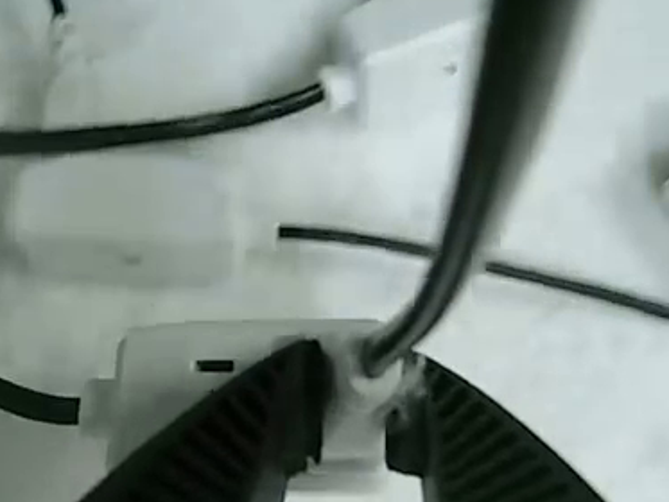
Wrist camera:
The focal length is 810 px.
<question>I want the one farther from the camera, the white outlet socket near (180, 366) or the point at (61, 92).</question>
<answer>The point at (61, 92)</answer>
